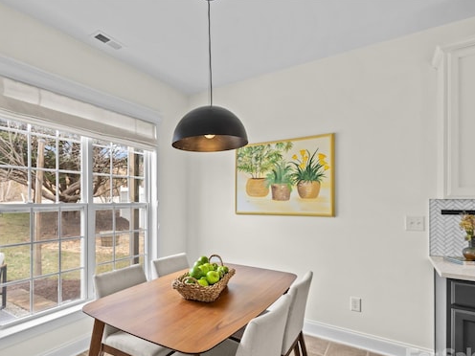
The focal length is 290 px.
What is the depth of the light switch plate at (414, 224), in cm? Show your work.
Opposite edges: (405, 223), (425, 223)
Physical span ≈ 16.2 cm
Span in pixels = 425 - 405 = 20 px
Depth = focal length · physical span / span in pixels = 290 · 16.2 / 20 = 234.9 cm
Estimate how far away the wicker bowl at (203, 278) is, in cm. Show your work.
Opposite edges: (221, 258), (183, 298)
Physical span ≈ 32.5 cm
Span in pixels = √((221 - 183)² + (298 - 258)²) = 55 px
Depth = focal length · physical span / span in pixels = 290 · 32.5 / 55 = 171.4 cm
